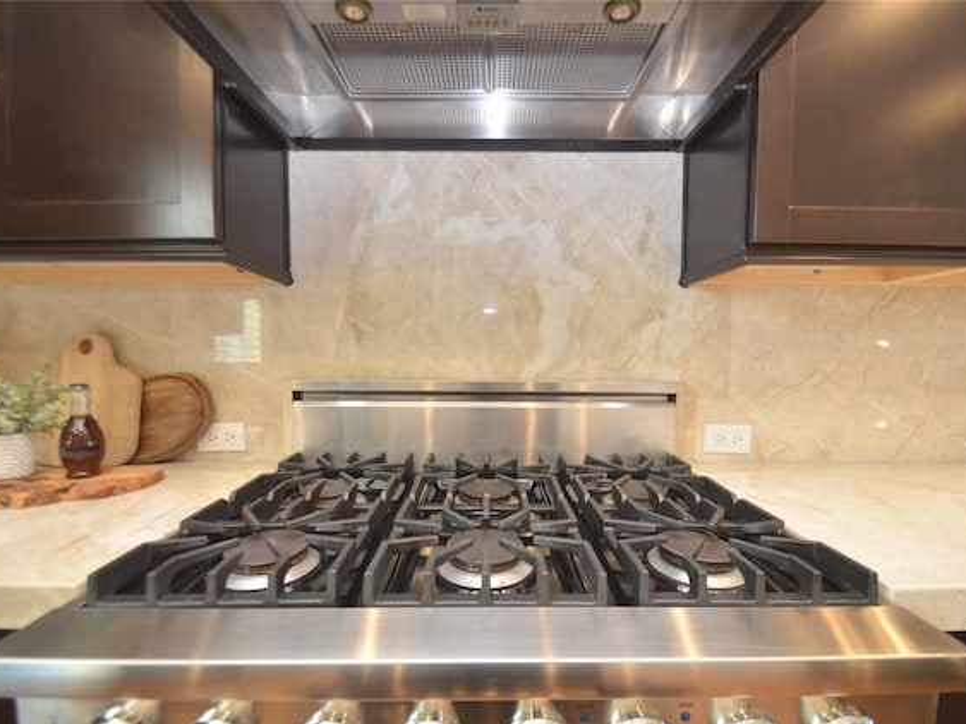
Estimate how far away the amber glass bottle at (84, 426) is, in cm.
109.4
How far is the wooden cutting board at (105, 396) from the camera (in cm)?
125.7
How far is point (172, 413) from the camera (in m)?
1.297
